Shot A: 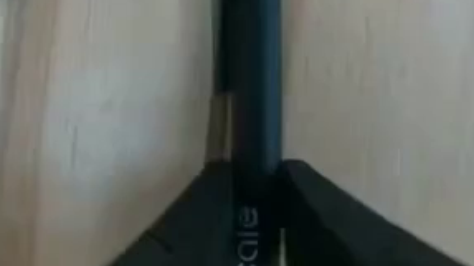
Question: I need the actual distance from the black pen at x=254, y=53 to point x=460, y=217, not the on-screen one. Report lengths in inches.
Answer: 2.0 in

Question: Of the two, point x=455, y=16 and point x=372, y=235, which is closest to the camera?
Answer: Point x=372, y=235

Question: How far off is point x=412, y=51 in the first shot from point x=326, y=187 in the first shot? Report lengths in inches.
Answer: 1.3 in

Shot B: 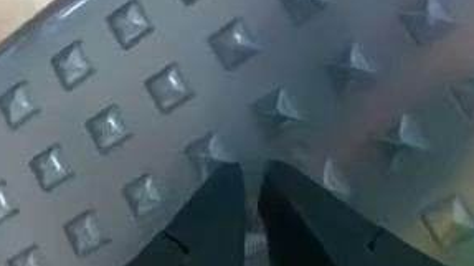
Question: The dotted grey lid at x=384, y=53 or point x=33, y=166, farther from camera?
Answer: Point x=33, y=166

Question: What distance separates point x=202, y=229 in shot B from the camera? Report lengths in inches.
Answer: 3.0 in

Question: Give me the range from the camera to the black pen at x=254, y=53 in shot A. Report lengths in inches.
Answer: 3.6 in

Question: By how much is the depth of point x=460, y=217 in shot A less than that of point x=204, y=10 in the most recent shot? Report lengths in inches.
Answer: 1.1 in

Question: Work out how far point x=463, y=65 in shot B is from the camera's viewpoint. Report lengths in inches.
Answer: 4.7 in

